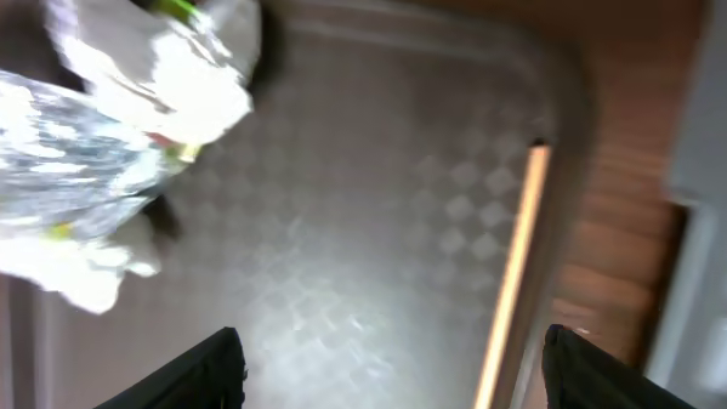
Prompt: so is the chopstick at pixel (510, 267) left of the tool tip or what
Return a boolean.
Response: False

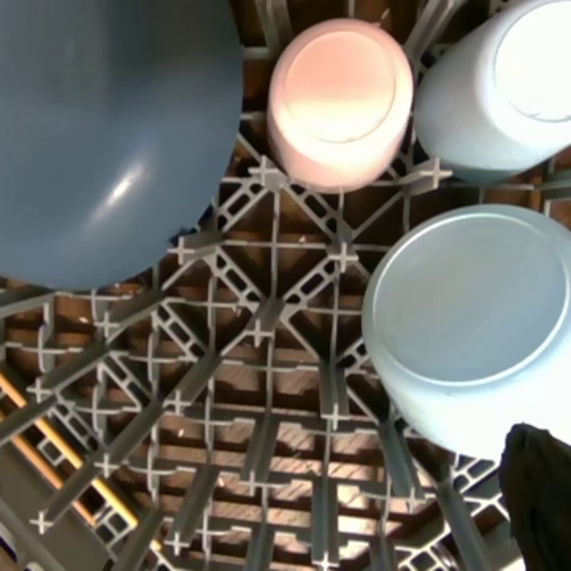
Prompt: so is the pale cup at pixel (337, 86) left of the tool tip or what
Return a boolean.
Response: False

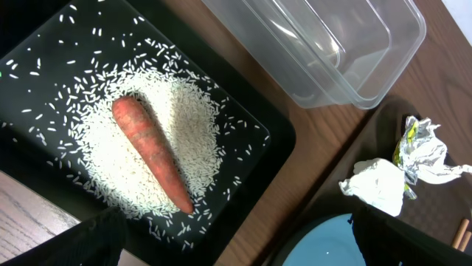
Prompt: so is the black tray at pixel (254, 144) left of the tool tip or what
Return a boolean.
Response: False

